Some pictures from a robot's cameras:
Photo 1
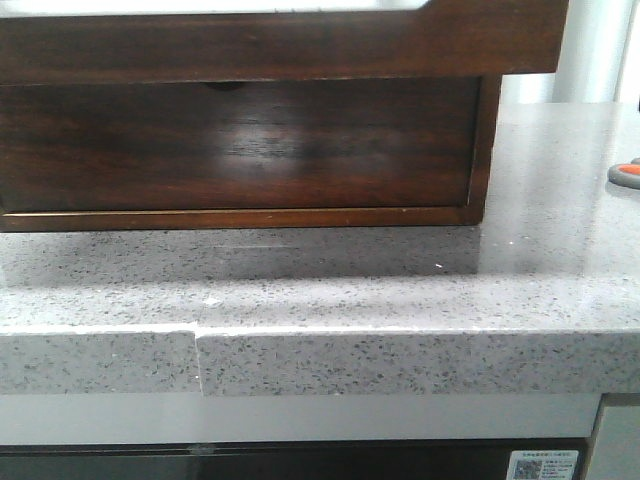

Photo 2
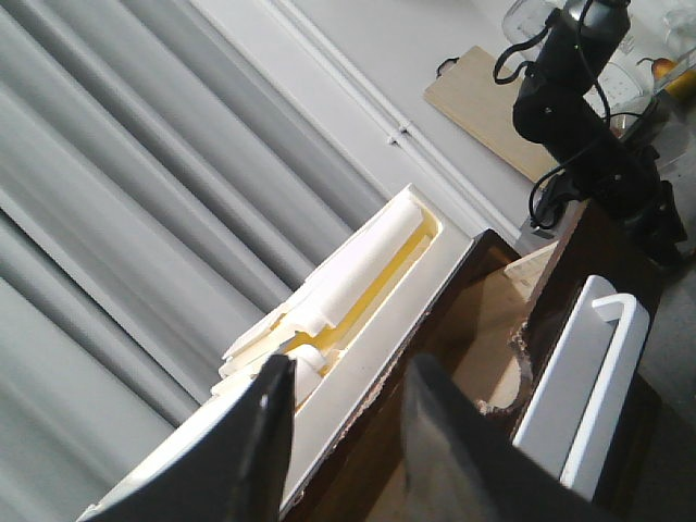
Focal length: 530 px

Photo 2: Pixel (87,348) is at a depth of 78.6 cm.
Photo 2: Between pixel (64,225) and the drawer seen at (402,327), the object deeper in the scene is pixel (64,225).
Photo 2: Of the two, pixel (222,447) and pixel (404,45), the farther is pixel (404,45).
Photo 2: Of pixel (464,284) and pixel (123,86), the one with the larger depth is pixel (123,86).
